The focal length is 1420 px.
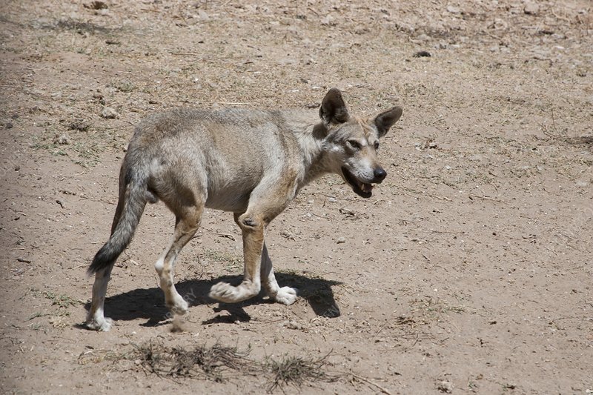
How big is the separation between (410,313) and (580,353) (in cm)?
186

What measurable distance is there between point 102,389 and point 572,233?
371 inches

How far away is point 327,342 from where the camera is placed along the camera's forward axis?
45.1 ft

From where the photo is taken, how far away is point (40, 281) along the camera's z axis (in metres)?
14.5

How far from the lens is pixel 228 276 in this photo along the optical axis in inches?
637

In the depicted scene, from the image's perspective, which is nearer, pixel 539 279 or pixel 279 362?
pixel 279 362

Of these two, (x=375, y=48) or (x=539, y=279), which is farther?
(x=375, y=48)

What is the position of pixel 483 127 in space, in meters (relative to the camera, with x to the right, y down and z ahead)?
(3.16, -1.19, 24.03)

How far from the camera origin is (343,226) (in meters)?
18.6

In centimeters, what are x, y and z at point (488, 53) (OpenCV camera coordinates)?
(407, -304, 3012)

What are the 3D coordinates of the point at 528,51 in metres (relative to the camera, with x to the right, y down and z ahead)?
(4.98, -3.14, 30.64)

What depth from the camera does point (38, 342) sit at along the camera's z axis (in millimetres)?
12281

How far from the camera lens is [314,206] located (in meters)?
19.5

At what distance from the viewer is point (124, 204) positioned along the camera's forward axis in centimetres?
1280

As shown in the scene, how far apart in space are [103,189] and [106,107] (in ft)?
11.9

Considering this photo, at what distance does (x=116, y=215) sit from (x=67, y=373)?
6.89ft

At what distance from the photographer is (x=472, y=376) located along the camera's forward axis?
12.9 m

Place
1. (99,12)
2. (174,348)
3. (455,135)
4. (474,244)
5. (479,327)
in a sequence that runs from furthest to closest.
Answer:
1. (99,12)
2. (455,135)
3. (474,244)
4. (479,327)
5. (174,348)

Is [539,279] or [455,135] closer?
[539,279]

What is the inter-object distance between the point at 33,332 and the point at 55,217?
420 cm

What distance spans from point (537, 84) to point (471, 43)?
11.8ft

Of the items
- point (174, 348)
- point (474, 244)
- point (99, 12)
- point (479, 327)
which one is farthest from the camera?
point (99, 12)

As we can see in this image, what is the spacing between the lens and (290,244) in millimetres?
17750
